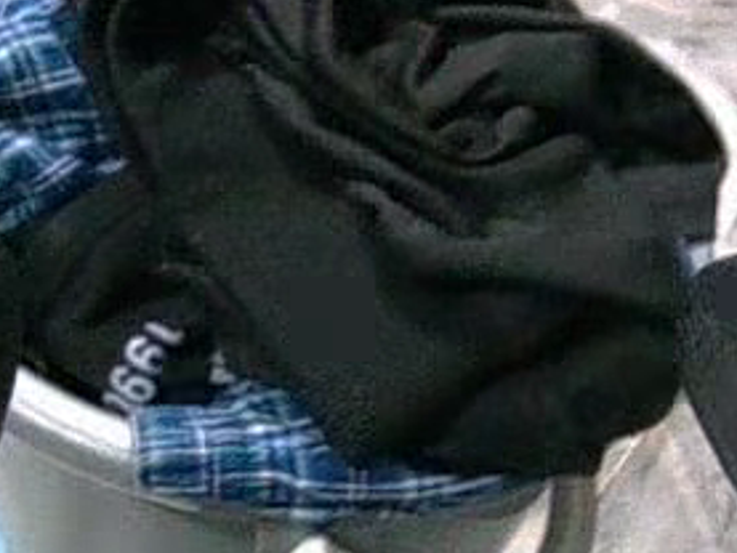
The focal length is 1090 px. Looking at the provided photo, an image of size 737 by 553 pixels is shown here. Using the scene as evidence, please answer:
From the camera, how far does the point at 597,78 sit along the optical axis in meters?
0.396

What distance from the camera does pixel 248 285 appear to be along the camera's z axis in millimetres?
307

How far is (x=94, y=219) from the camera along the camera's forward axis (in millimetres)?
358

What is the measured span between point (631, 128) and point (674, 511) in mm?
740

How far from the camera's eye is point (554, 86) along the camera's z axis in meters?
0.379

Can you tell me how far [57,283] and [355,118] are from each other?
0.115 metres

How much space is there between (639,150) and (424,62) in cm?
9.4

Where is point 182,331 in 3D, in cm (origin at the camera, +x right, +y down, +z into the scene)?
(-5.9, 1.7, 34.0)

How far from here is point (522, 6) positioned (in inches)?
16.89

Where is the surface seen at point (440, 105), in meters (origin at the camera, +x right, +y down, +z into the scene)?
(0.023, -0.057, 0.360)

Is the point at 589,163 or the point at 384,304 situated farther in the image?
the point at 589,163

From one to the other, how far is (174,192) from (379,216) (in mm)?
68

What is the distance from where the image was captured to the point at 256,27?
0.357 metres

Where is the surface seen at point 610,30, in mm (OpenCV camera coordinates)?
(89, -92, 404)

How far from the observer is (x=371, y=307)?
0.293m

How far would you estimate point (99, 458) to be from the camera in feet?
0.994

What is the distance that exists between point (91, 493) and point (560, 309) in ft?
0.551

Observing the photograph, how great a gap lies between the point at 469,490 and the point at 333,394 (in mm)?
47

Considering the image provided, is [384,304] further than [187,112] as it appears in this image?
No

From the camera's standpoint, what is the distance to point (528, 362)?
29.1cm
